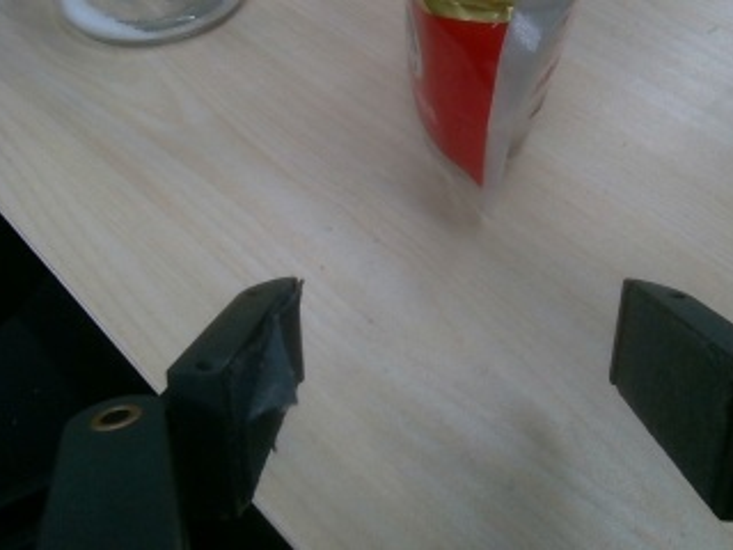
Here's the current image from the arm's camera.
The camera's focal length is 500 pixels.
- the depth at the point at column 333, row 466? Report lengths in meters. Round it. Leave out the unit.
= 0.12
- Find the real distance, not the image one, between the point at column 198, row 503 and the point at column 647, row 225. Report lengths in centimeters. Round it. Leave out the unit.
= 15
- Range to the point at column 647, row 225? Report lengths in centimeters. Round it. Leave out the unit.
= 15
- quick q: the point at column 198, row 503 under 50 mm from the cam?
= nope
